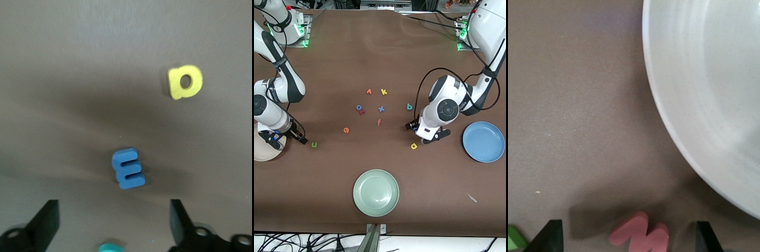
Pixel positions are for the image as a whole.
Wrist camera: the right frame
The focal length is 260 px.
Question: From the camera's perspective on the wrist, up or down to point at the beige plate at (753, 89)? Tell me briefly.
Answer: Camera frame says up.

Question: Where does the beige plate at (753, 89) sit, left or right, with respect to the gripper? Tell me briefly.
Answer: Right for the beige plate at (753, 89).

